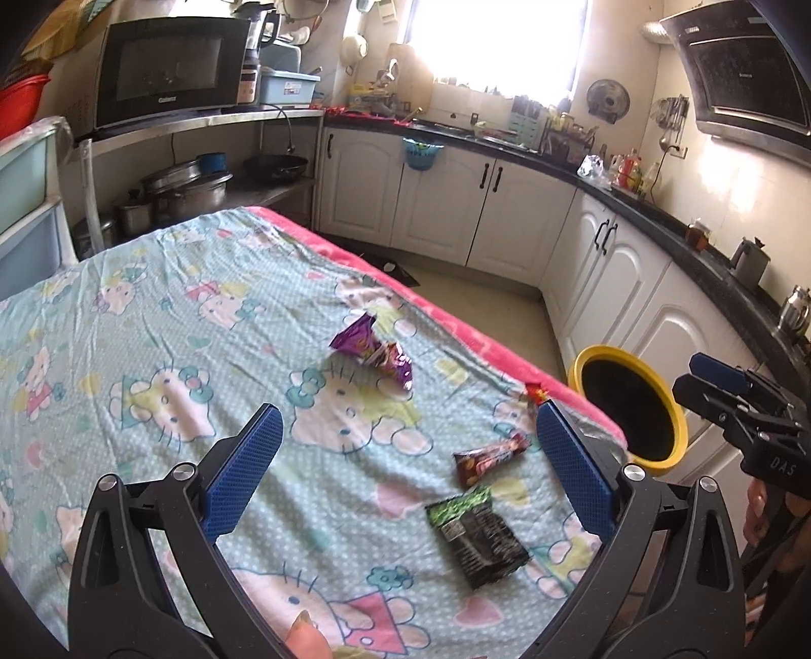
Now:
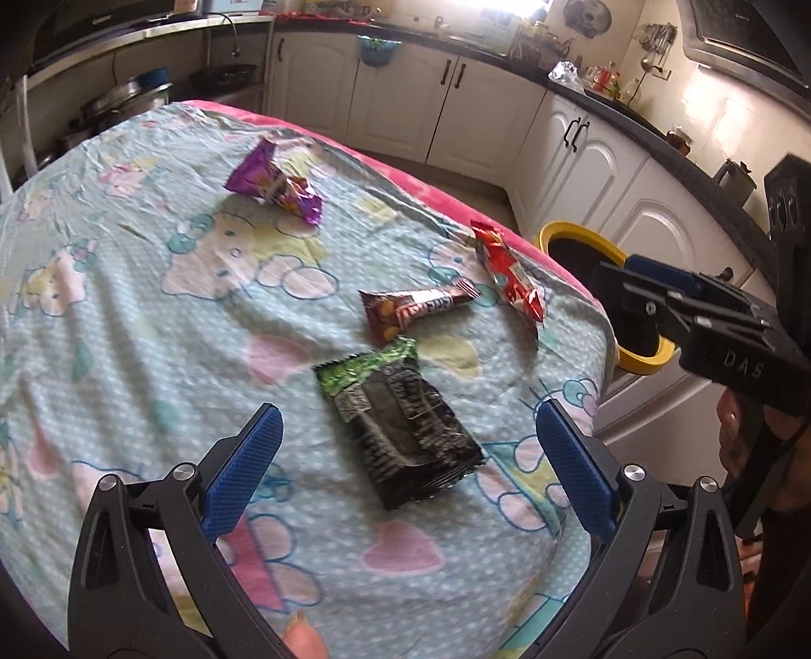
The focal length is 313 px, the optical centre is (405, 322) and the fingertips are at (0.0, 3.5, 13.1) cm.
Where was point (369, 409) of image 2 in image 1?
[464, 533]
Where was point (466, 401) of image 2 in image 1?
[519, 522]
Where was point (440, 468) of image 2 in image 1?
[504, 564]
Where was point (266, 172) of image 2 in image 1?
[367, 340]
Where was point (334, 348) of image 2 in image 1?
[436, 493]
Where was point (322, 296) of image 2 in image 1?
[423, 453]
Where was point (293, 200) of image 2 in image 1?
[391, 368]
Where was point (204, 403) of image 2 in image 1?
[348, 530]
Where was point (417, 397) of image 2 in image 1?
[492, 524]
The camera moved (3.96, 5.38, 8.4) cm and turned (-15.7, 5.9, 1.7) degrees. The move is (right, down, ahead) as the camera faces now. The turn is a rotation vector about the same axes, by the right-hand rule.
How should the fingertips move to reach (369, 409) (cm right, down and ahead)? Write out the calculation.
Match in image 1: (464, 533)
Lens distortion: too large to triangulate
Depth ~ 13.0 cm
Right of the camera = (x - centre x) * depth / focal length = (369 - 405) * 13.0 / 313 = -1.5 cm
Down from the camera = (y - centre y) * depth / focal length = (409 - 322) * 13.0 / 313 = 3.6 cm
From the fingertips = (right, down, depth) - fingertips = (-1.5, 3.6, 13.0) - (0.0, 3.5, 13.1) = (-1.5, 0.1, -0.1) cm
Would the fingertips close on that exact spot? yes
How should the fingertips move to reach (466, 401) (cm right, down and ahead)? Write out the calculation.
Match in image 1: (519, 522)
Lens distortion: too large to triangulate
Depth ~ 16.1 cm
Right of the camera = (x - centre x) * depth / focal length = (466 - 405) * 16.1 / 313 = 3.1 cm
Down from the camera = (y - centre y) * depth / focal length = (401 - 322) * 16.1 / 313 = 4.1 cm
From the fingertips = (right, down, depth) - fingertips = (3.1, 4.1, 16.1) - (0.0, 3.5, 13.1) = (3.1, 0.6, 3.0) cm
Would the fingertips close on that exact spot? no
